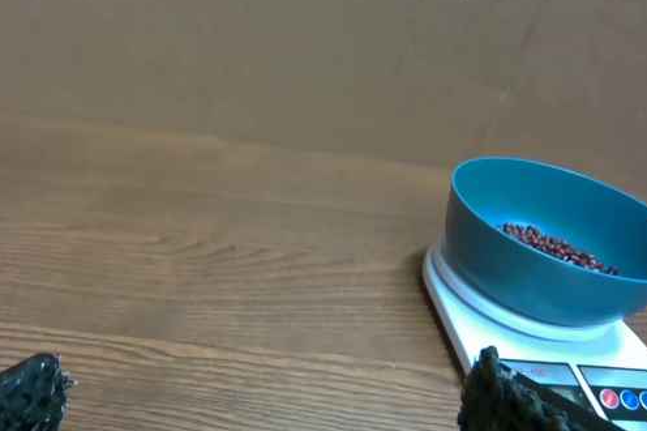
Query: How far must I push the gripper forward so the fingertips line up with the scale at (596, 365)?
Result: 6.2 in
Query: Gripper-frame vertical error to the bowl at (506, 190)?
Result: 2.7 in down
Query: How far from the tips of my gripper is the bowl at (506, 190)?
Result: 14.9 in
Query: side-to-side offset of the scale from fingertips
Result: 9.2 in to the right
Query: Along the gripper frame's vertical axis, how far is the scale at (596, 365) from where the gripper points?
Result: 5.8 in down
